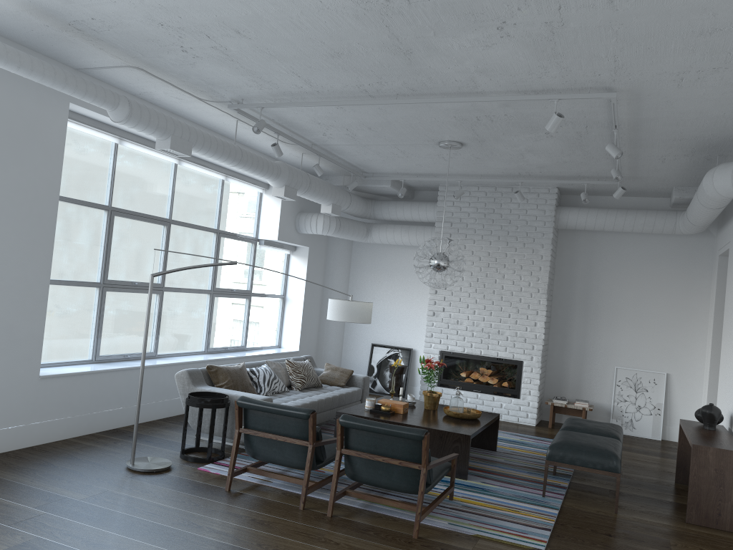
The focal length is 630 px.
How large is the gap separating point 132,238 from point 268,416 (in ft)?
64.2

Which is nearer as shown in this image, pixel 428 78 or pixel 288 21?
pixel 288 21

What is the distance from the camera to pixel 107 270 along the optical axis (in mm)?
6391

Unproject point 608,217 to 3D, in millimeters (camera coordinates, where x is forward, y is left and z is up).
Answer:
(8389, -3193, 761)

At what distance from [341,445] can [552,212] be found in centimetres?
533

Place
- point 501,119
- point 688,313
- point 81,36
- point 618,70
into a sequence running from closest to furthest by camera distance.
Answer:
1. point 618,70
2. point 81,36
3. point 501,119
4. point 688,313

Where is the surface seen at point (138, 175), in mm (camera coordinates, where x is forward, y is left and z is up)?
(23031, 8272, 3597)

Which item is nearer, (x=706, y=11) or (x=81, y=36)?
(x=706, y=11)

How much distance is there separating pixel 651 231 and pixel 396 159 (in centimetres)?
347

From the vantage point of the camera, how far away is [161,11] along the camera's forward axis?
4.07m

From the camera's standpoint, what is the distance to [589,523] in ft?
15.6

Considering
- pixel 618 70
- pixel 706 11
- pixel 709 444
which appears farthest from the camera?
pixel 709 444

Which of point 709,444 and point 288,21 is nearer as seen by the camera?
point 288,21

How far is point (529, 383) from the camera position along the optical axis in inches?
336

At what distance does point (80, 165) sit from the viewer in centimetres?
2048

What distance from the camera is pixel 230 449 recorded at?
5.85 metres

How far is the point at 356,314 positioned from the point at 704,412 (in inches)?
129

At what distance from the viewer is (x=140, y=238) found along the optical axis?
22.8 m

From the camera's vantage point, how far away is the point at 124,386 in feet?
20.6

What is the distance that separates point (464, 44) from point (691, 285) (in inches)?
231

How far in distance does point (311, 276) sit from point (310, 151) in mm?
2473

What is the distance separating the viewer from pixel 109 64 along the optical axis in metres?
5.23

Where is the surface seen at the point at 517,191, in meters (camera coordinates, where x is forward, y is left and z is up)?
(8.08, -1.92, 1.06)
